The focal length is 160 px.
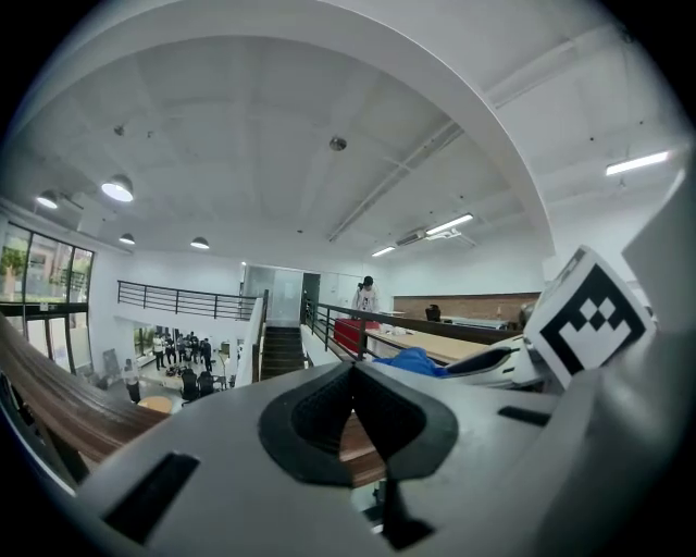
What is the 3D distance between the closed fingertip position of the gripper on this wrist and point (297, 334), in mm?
5887

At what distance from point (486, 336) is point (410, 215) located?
13.225 feet

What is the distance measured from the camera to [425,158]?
84.42 inches

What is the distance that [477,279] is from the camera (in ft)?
12.481

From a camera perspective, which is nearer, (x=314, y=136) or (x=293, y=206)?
(x=314, y=136)

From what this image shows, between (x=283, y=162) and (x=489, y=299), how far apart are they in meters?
5.695

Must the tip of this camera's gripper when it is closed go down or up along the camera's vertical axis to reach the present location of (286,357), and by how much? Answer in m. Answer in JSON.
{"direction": "down", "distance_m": 2.271}

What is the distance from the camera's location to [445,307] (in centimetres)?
469.9

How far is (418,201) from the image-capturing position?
134.43 inches

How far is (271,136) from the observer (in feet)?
6.734

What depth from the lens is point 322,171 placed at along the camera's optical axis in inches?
115.87

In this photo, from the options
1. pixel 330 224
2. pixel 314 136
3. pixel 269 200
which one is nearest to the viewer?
pixel 314 136

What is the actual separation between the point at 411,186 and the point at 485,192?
1.541m

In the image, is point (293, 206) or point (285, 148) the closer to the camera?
point (285, 148)

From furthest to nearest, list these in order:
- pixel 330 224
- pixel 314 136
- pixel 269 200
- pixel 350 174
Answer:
pixel 330 224, pixel 269 200, pixel 350 174, pixel 314 136

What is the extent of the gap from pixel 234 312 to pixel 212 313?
2.649ft

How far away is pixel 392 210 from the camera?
3.952m

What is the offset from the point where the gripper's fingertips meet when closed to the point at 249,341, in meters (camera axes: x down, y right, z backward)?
(1.251, -2.180, -2.964)

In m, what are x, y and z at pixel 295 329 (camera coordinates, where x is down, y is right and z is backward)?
(1.754, -2.000, -5.586)

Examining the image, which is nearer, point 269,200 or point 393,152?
point 393,152

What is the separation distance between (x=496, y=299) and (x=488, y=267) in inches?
34.00

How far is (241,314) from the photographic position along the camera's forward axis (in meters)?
5.285

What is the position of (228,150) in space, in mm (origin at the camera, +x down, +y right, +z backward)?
(-2431, -2286, -2165)

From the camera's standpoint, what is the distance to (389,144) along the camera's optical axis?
2159 mm

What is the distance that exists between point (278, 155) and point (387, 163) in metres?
2.030

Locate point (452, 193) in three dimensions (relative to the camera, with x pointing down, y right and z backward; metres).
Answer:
(-1.812, 2.110, -2.855)

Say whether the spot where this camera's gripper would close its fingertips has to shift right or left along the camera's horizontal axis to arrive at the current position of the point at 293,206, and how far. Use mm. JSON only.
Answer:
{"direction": "left", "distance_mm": 1643}
